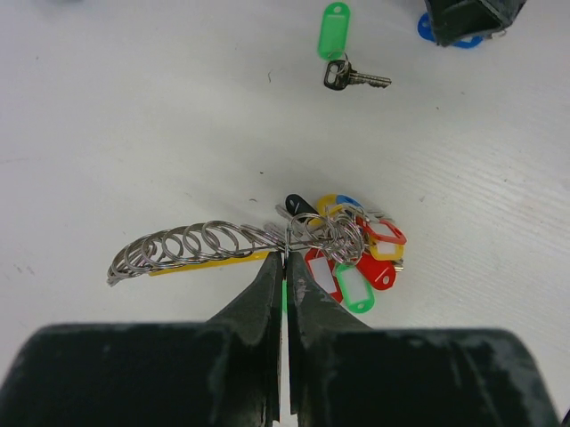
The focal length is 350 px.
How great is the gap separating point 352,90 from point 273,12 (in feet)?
0.318

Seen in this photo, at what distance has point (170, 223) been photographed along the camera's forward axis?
1.003ft

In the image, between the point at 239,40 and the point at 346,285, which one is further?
the point at 239,40

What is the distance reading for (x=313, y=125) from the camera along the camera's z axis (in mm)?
281

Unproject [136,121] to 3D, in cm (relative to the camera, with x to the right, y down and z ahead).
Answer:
(-14.1, -8.4, 31.7)

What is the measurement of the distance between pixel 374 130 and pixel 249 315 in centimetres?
22.1

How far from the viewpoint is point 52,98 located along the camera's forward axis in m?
0.338

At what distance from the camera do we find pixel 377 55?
0.891 ft

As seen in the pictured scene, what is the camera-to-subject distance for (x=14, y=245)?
1.124 feet

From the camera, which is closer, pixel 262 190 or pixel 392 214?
pixel 392 214

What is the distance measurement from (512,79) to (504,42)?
0.029 metres

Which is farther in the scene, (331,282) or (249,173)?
(249,173)

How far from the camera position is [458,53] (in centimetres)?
25.9

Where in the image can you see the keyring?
[287,234]

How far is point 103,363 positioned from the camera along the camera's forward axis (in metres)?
0.032

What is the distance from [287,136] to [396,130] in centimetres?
8.6

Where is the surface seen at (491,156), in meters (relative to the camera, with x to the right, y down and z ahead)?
(0.147, -0.041, 0.252)

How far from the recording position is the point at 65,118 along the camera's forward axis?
334mm
